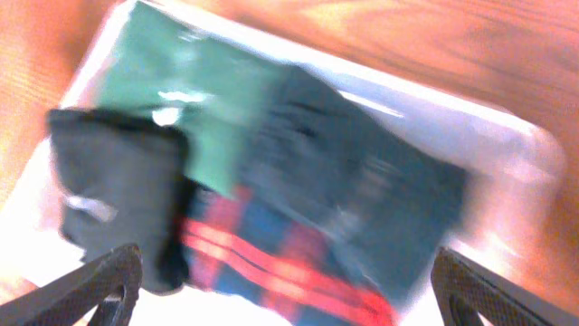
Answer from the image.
Measuring x from the photo's centre, increasing to the left, is the green garment located at (177, 71)'s horizontal error positive or negative?
Answer: positive
Which way should the camera pan to bring the green garment located at (177, 71) to the middle of the frame: left or right?
Answer: left
